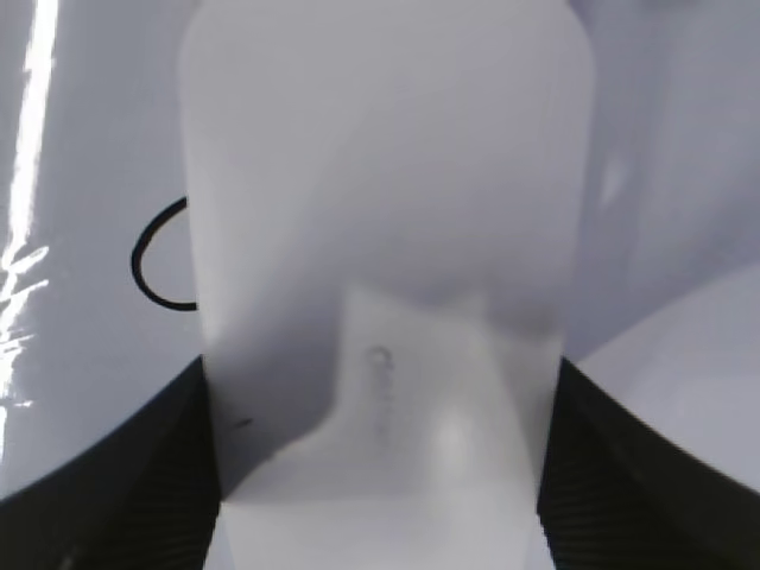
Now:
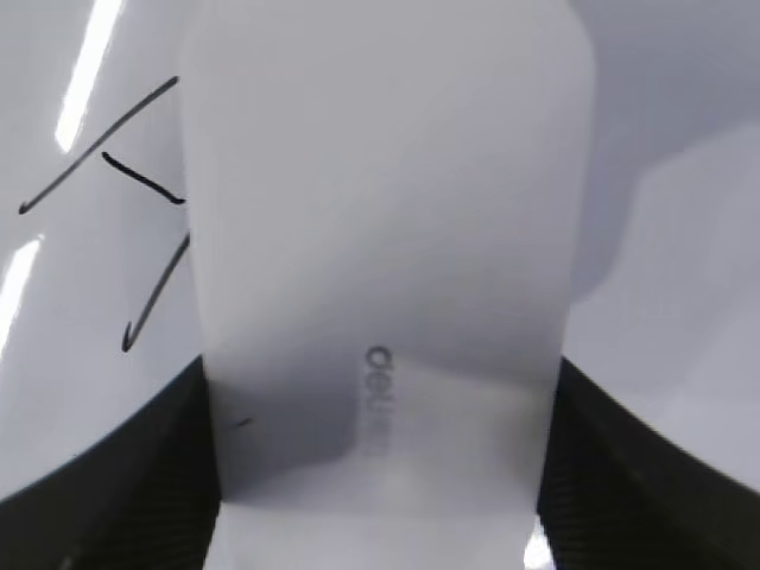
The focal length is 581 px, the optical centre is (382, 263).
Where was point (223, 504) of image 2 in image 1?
moved
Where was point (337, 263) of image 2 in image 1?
out of view
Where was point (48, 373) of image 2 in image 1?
out of view
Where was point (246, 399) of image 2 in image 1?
moved
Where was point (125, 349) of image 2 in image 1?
out of view
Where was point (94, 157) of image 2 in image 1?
out of view
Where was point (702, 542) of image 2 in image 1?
on the gripper
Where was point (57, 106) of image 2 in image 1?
out of view
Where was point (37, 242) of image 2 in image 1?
out of view
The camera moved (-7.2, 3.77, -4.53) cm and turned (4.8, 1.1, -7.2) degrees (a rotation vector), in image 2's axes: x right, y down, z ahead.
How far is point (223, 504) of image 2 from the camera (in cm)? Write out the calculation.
Match in image 1: it moved, so can't triangulate
Depth by eye: about 11.3 cm
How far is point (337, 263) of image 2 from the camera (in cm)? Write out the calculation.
Match in image 1: out of view, so can't triangulate
Depth by eye: about 9.3 cm
